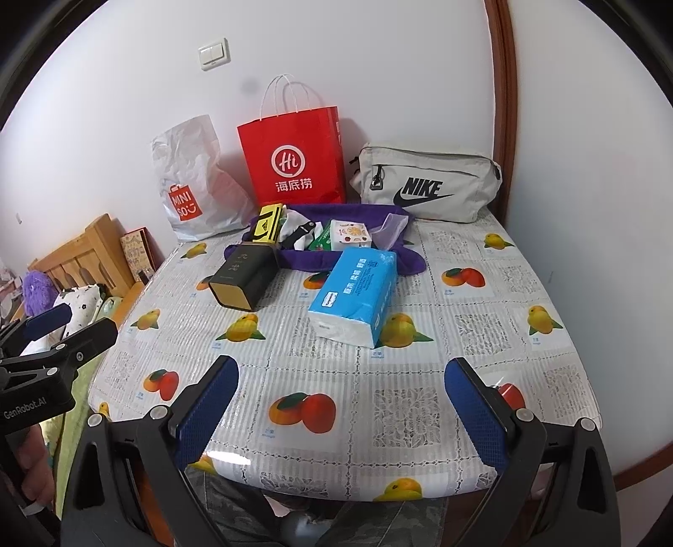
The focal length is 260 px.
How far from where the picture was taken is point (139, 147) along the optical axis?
0.592 metres

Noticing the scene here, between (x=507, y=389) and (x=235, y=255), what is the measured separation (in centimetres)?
49.2

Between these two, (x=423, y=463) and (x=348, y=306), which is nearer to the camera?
(x=423, y=463)

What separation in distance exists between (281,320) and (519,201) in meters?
0.724

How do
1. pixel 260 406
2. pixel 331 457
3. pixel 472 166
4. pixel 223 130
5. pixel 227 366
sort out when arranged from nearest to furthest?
1. pixel 227 366
2. pixel 331 457
3. pixel 260 406
4. pixel 472 166
5. pixel 223 130

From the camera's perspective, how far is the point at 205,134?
470 millimetres

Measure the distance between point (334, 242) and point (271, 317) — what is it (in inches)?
7.18

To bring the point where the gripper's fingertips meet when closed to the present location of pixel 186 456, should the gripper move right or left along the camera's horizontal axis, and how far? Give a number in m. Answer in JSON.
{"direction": "left", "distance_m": 0.051}

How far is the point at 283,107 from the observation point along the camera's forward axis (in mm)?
573

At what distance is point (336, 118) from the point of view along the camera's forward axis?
55.6 centimetres

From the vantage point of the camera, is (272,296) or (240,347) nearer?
(240,347)

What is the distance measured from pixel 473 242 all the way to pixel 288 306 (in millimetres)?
407

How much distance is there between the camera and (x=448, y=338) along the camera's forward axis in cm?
34.1

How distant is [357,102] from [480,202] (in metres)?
0.416

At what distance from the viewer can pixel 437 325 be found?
0.364 metres

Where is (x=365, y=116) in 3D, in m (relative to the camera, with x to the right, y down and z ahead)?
(0.065, -0.462, 0.594)

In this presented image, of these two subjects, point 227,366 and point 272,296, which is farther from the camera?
point 272,296

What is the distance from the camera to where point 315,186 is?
1.986ft

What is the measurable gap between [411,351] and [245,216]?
0.547 meters

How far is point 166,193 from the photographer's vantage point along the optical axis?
53.0 centimetres

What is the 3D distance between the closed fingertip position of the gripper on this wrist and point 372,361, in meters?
0.214

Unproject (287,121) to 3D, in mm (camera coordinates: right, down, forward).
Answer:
(-124, -377, 497)

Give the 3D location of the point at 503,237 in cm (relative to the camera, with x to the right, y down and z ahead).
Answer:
(37.8, -11.3, 51.5)

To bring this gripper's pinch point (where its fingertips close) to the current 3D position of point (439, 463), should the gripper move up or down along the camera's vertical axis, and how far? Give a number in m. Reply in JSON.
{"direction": "down", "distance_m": 0.156}

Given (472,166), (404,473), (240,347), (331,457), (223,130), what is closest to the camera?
(404,473)

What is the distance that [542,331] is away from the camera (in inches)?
12.47

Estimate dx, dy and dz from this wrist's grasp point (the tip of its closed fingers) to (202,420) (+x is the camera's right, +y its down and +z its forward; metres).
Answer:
(-0.051, 0.011, -0.055)
